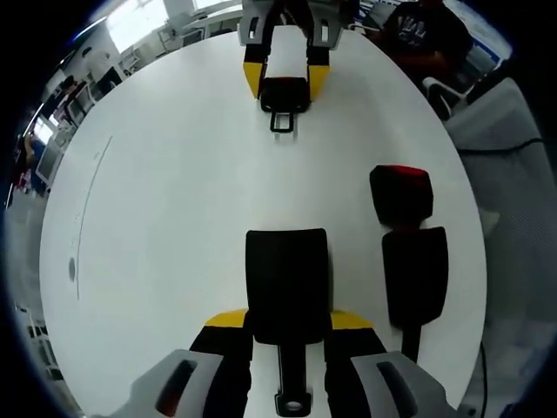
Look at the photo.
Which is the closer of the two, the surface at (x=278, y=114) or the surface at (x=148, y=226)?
That would be the surface at (x=148, y=226).
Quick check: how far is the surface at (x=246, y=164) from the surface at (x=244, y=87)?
Just about 13.3 cm.
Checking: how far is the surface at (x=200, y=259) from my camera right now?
It's roughly 13.6 cm from the lens.
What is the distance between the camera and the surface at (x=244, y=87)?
Depth: 19.2 cm.
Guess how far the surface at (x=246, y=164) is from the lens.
Estimated at 15.7 cm.
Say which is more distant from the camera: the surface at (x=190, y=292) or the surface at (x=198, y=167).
Farther: the surface at (x=198, y=167)
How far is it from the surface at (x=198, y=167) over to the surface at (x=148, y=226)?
7.8 cm or so.
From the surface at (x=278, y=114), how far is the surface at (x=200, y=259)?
The distance is about 15.9 cm.
